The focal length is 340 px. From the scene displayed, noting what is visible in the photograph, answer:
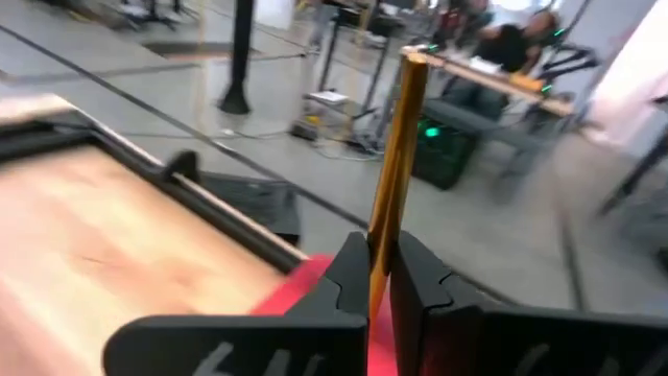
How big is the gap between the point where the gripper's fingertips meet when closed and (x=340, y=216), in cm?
196.7

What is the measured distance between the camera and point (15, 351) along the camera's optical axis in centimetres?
25.9

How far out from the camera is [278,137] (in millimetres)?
2742

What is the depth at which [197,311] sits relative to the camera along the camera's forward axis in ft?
1.08

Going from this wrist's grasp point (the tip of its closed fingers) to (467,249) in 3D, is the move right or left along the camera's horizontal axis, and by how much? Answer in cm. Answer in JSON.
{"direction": "right", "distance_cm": 80.4}

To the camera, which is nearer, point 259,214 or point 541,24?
point 259,214

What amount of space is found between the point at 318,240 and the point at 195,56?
9.903 ft

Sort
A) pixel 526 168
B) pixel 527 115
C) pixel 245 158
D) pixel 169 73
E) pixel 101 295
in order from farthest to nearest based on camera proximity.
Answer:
1. pixel 526 168
2. pixel 169 73
3. pixel 527 115
4. pixel 245 158
5. pixel 101 295

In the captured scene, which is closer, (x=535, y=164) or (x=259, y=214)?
(x=259, y=214)

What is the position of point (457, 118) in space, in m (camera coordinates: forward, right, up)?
(2.579, 0.910, 0.543)

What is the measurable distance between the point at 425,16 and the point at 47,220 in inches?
110.98

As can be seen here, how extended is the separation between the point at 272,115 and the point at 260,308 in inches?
115.69

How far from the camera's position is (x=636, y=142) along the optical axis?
4171mm

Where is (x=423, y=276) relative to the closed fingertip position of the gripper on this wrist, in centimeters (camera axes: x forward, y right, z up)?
(-3.5, 0.8, 0.0)

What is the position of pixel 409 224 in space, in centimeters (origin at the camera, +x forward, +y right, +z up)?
(220.1, 46.3, -22.2)

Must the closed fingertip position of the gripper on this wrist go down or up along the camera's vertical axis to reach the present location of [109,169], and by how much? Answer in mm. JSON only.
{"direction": "up", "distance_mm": 46}

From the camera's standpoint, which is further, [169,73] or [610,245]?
[169,73]

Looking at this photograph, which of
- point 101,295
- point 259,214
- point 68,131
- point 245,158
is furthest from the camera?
point 245,158

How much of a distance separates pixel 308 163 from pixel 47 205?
214.4cm

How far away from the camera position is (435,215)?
2.38m

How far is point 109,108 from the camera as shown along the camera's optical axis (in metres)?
2.36

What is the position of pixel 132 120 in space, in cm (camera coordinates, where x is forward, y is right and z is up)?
(230.0, -141.4, 47.3)

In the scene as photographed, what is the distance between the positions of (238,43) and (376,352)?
2698 mm

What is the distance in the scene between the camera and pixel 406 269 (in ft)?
0.26

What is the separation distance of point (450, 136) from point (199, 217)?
2479 millimetres

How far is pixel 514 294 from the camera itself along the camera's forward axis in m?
1.89

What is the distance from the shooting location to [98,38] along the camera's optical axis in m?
3.44
